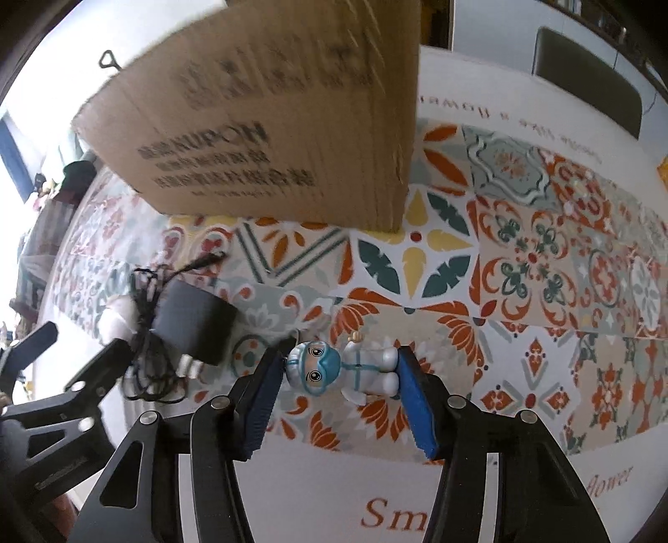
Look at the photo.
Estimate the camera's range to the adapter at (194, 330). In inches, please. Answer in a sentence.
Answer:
The camera sees the adapter at (194, 330) at a depth of 5.3 in.
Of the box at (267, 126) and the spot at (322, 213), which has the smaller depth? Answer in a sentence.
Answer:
Between the box at (267, 126) and the spot at (322, 213), the lens is nearest to the box at (267, 126).
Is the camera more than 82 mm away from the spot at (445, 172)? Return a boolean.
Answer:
true
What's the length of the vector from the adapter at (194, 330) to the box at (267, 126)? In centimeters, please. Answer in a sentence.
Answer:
The box at (267, 126) lies at a distance from the adapter at (194, 330) of about 11.7 cm.
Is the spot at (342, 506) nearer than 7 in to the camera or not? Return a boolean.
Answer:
true
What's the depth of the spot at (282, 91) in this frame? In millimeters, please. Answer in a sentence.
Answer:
The distance from the camera to the spot at (282, 91) is 74 mm.
